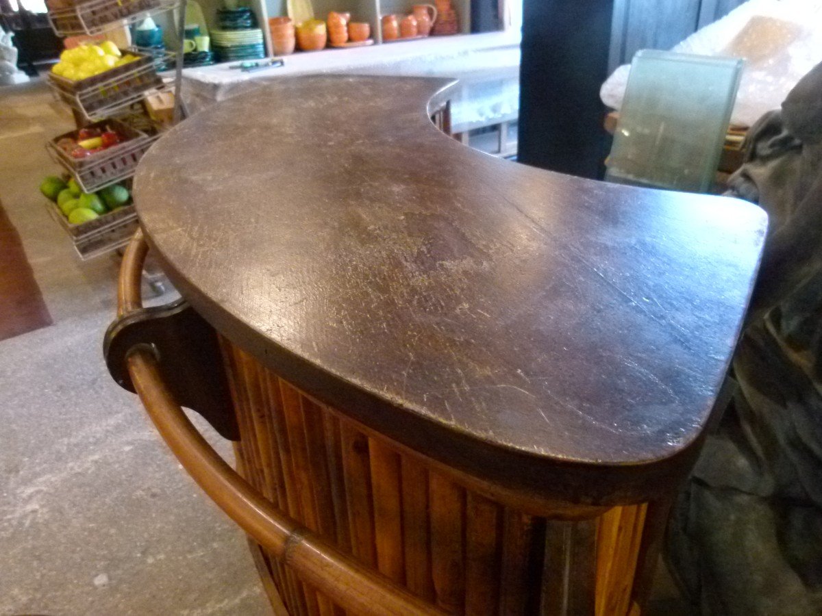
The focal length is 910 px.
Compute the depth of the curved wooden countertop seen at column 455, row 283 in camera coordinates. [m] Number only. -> 1.32
